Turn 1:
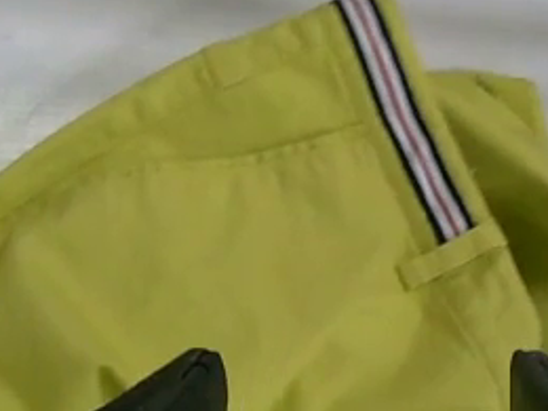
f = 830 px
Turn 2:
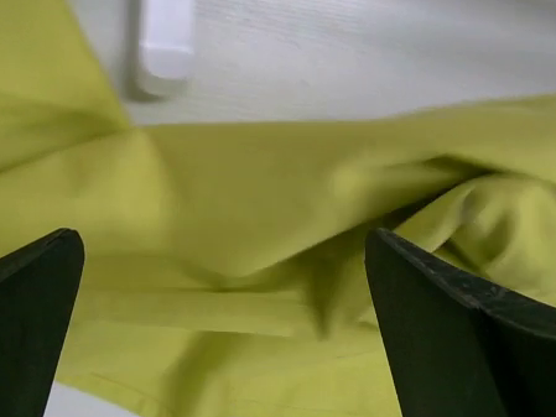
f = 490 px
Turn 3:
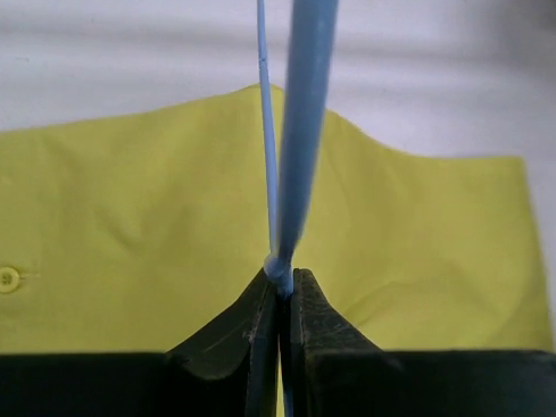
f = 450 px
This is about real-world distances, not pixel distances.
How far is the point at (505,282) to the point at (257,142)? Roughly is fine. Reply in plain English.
~26cm
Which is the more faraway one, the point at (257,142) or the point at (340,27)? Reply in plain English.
It would be the point at (340,27).
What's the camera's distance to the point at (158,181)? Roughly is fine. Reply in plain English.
The depth is 35cm.
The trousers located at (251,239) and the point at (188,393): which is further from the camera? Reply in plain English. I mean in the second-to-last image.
The point at (188,393), it's more distant.
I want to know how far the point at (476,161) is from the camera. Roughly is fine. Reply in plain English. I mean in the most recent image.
Roughly 43cm from the viewpoint.
